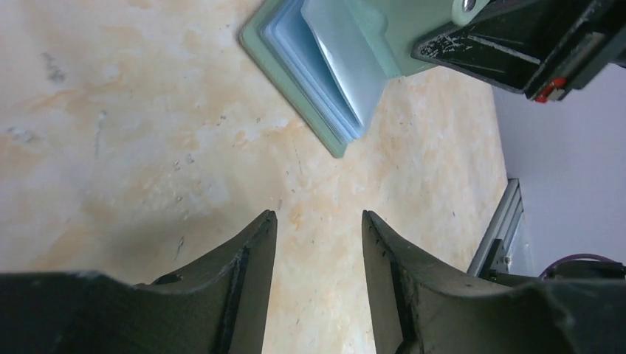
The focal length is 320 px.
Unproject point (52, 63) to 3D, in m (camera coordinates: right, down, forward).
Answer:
(-0.095, -0.040, 0.112)

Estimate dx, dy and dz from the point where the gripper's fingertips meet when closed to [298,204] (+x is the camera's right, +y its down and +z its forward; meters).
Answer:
(-0.012, -0.002, 0.048)

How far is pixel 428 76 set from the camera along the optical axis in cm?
35.7

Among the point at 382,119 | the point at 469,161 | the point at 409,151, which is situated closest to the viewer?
the point at 382,119

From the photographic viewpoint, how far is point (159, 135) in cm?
13.8

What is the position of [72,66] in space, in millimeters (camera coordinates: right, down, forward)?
(-91, -41, 117)

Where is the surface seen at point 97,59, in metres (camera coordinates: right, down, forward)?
(-0.086, -0.046, 0.122)

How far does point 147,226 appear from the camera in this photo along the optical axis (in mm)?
132

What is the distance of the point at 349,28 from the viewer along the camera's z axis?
20.9cm

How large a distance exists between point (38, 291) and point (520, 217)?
77.1cm

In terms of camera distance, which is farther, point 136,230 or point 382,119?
point 382,119

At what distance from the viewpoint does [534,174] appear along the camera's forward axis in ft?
2.092

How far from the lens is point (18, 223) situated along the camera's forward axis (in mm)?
103

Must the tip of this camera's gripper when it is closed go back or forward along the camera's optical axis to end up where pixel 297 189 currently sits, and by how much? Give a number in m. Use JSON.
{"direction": "forward", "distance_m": 0.048}

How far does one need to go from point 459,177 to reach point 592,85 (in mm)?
342

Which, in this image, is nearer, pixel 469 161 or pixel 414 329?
pixel 414 329

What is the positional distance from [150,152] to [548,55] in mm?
230

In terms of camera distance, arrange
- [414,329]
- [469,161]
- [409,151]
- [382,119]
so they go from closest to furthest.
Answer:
1. [414,329]
2. [382,119]
3. [409,151]
4. [469,161]

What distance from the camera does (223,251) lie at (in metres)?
0.094

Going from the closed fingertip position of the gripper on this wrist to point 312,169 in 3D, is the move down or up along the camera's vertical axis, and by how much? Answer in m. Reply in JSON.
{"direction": "up", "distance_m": 0.024}

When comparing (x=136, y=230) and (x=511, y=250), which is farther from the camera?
(x=511, y=250)

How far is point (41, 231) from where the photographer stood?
10.7cm

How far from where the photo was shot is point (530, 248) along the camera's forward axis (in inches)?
27.40

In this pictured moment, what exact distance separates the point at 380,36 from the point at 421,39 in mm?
28

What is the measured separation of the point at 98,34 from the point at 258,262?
10.9 cm

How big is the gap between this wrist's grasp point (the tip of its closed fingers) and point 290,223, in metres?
0.046

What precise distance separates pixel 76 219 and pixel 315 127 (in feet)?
0.443
